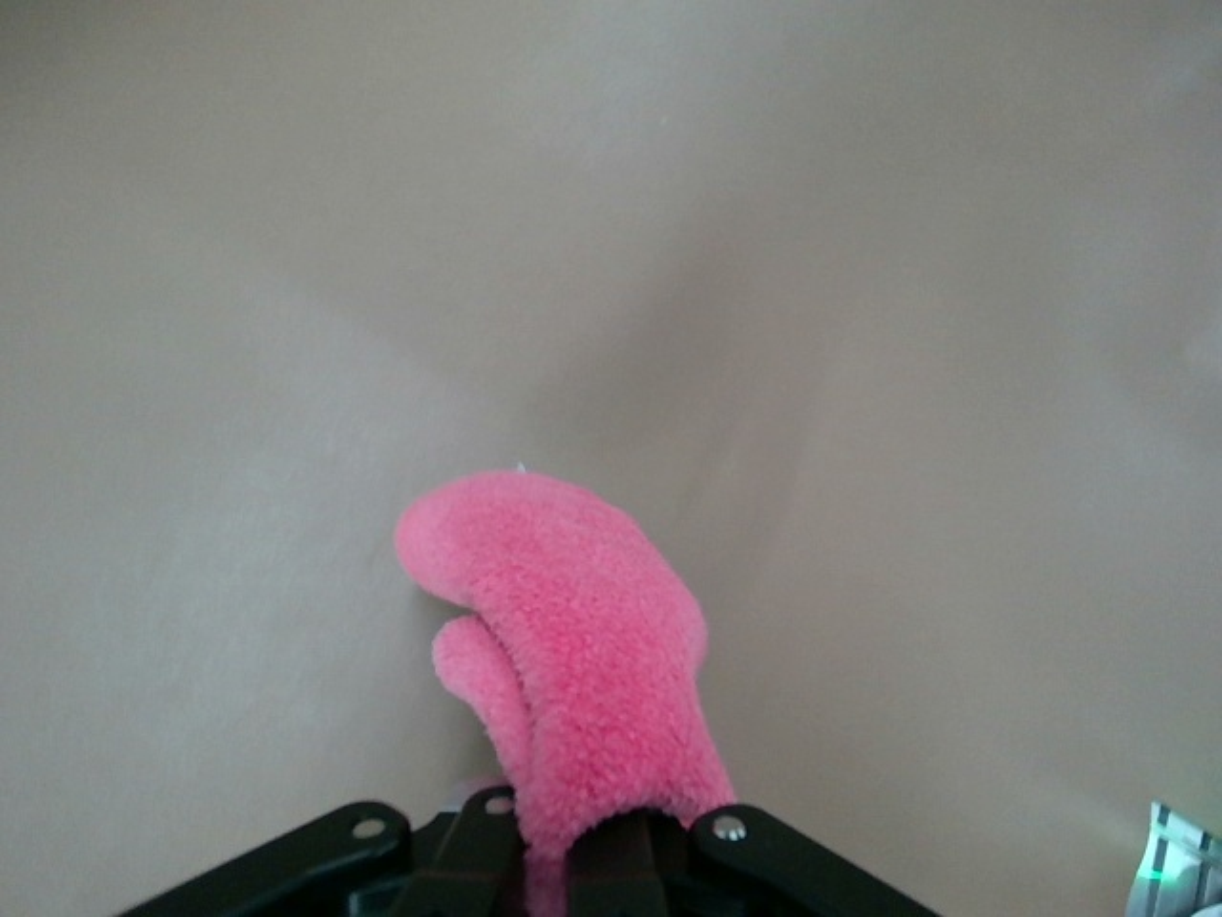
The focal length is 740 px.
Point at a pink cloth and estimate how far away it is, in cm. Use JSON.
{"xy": [575, 660], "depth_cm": 18.3}
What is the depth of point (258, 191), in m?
0.40
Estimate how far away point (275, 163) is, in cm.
40.2
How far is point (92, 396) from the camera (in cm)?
35.1
